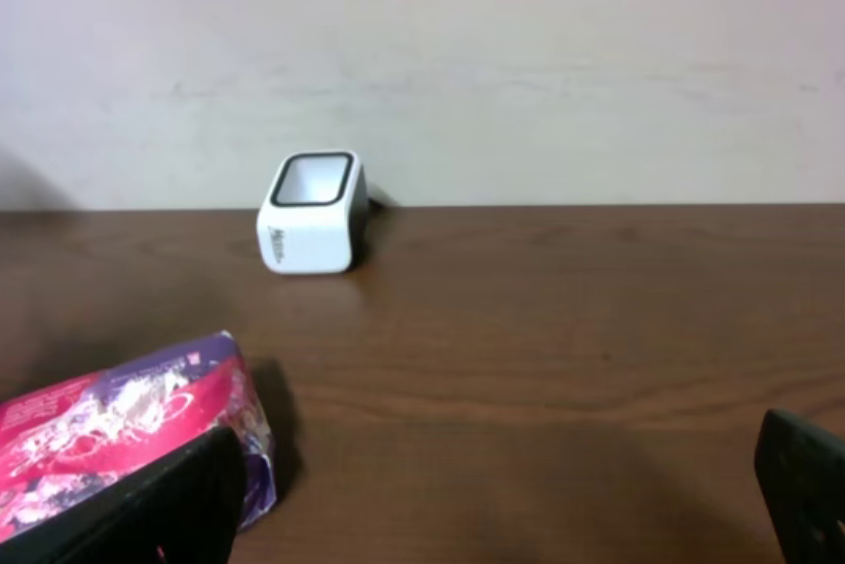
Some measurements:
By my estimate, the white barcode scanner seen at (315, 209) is 46.9 centimetres from the camera.
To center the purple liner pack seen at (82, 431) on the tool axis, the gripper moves 20.3 centimetres to the left and 10.1 centimetres down.
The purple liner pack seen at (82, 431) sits 25.8 centimetres from the gripper's fingertips.
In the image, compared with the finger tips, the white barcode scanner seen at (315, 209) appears higher.
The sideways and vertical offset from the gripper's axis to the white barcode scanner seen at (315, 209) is 16.4 centimetres to the left and 6.4 centimetres down.
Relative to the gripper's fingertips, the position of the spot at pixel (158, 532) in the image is lower.
